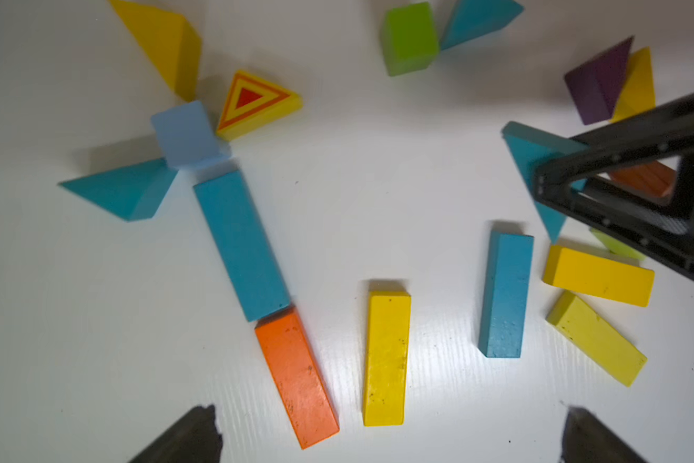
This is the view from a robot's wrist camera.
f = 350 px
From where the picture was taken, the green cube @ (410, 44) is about 22 centimetres away.
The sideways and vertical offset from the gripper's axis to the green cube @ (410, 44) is 1 centimetre right and 8 centimetres up.
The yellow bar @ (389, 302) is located 15 centimetres from the end effector's fingertips.
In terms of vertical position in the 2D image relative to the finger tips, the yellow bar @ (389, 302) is further up.
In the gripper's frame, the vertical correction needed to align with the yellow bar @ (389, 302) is 7 centimetres down.
